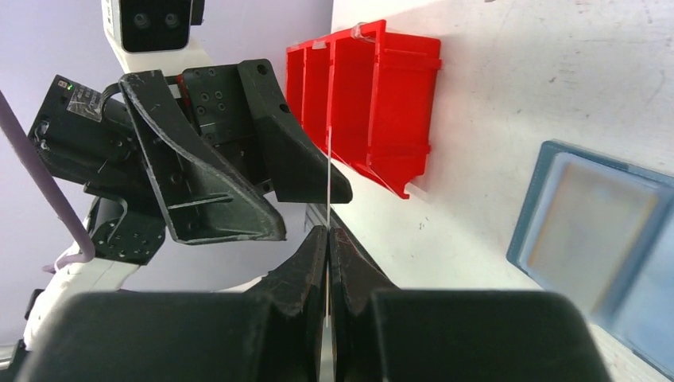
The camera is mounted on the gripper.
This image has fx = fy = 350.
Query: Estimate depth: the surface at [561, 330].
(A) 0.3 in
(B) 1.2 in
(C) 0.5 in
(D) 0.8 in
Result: B
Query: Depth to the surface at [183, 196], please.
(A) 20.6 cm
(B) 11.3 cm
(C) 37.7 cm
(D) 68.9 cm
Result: A
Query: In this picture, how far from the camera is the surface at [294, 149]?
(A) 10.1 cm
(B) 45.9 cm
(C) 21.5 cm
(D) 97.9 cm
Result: C
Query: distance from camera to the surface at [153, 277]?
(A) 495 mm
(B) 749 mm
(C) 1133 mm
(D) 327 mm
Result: B
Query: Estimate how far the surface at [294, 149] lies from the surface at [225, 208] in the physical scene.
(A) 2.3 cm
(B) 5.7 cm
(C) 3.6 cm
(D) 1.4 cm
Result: B
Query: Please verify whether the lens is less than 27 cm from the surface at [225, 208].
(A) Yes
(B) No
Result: A
